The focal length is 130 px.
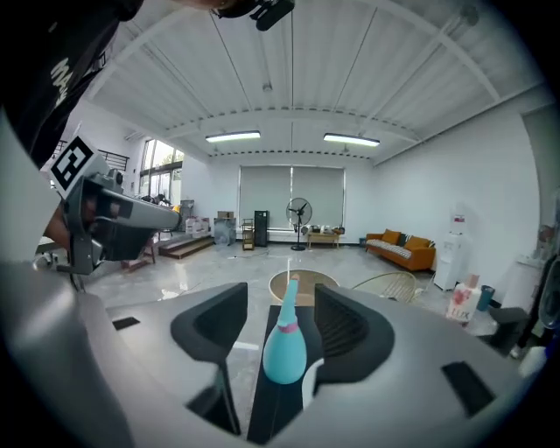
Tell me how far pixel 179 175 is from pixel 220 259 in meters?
4.413

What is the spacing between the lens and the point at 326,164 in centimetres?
380.2

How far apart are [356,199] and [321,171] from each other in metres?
1.411

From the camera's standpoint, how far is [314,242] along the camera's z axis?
4.093m

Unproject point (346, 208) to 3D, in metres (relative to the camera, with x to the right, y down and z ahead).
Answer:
(2.058, -0.407, 3.825)

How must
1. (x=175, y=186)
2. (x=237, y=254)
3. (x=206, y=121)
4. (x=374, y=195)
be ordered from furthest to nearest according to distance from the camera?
(x=175, y=186) > (x=374, y=195) > (x=237, y=254) > (x=206, y=121)

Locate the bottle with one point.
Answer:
[285, 346]

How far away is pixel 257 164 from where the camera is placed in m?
3.953

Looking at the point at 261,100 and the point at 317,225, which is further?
the point at 317,225

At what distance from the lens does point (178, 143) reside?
2.525 m

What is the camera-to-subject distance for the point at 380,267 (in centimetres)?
223.8

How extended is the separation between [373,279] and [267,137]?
12.214ft

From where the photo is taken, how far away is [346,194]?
380.1 cm

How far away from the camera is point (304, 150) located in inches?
140.62

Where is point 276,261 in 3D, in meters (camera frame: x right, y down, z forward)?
(-0.071, 0.815, 2.666)

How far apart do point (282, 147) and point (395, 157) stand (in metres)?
3.086

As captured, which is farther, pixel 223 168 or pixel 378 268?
pixel 223 168

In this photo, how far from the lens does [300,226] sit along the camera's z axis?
364.4 cm
